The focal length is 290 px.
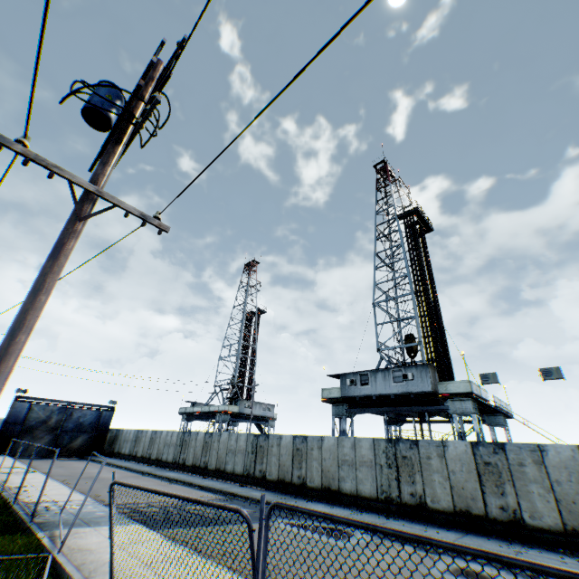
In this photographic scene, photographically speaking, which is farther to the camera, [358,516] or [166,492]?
[358,516]

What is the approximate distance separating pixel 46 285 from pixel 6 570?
24.3ft

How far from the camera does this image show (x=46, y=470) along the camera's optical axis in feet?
77.4

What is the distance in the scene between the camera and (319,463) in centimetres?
1800

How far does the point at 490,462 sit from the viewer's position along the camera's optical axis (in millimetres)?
12625

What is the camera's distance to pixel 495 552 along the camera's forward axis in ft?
7.50

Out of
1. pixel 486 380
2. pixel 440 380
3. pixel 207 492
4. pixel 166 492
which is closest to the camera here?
pixel 166 492

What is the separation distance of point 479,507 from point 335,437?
7725 mm

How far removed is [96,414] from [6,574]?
131ft

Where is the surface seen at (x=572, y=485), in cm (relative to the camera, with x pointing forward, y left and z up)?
(1084, -1058, -733)

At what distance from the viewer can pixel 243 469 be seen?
2202 cm

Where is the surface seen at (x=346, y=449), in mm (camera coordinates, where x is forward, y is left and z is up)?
(17219, -3363, -9497)

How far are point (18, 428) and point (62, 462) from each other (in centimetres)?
862

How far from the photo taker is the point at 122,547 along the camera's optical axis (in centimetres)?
816

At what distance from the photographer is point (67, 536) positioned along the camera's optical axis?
7754 mm

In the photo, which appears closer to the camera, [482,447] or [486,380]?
[482,447]

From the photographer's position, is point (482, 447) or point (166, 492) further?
point (482, 447)

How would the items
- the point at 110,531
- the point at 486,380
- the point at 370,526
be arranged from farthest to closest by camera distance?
the point at 486,380, the point at 110,531, the point at 370,526

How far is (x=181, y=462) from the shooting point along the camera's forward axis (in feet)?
90.5

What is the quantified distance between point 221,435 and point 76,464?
55.2 feet

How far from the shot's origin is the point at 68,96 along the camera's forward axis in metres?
4.52

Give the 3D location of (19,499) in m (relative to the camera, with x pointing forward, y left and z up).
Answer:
(11.93, 11.13, -8.67)

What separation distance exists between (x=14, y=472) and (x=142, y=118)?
27679mm
